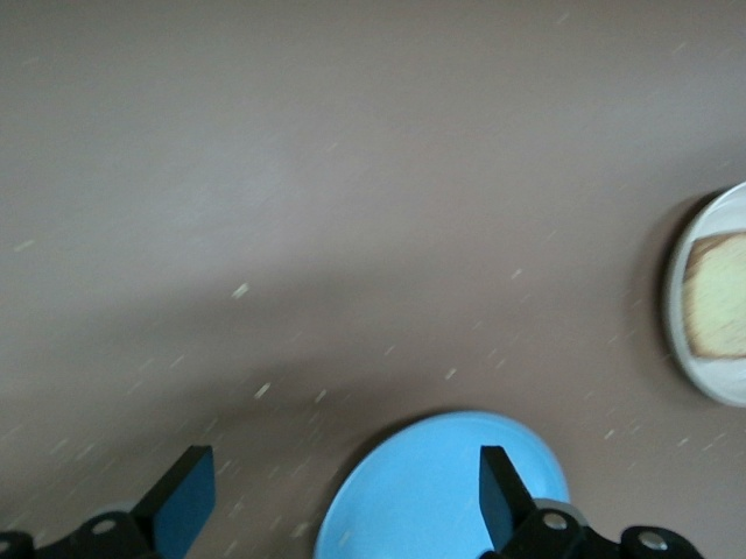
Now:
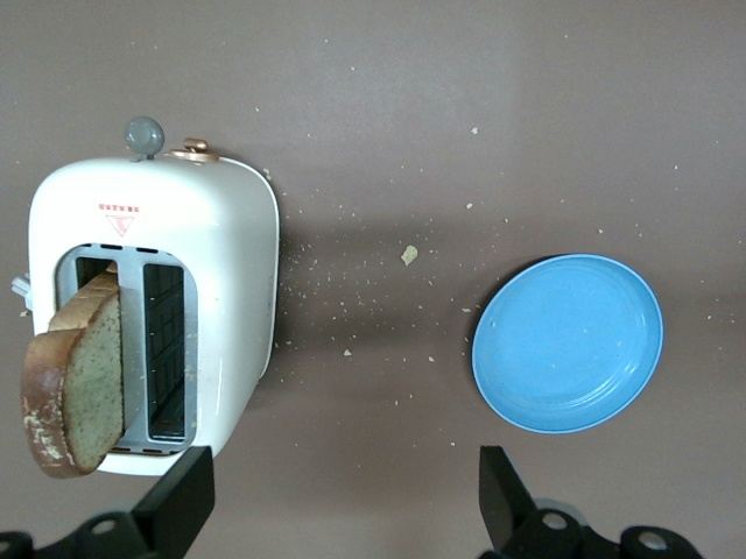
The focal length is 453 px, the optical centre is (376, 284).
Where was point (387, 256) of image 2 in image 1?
hidden
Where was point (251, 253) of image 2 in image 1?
out of view
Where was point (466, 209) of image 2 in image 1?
[261, 393]
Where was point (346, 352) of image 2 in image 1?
out of view
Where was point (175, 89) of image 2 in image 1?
out of view
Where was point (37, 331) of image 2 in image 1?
out of view
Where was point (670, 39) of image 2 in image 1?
[462, 129]
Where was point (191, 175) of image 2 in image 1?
out of view
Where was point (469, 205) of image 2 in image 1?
[264, 387]
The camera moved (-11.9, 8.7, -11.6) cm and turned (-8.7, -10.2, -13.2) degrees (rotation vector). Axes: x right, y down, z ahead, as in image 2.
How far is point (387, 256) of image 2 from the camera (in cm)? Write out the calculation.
In image 1: hidden, so can't triangulate
Estimated depth ≈ 45.0 cm
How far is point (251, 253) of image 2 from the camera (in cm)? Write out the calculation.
In image 1: out of view, so can't triangulate
Estimated depth ≈ 33.0 cm
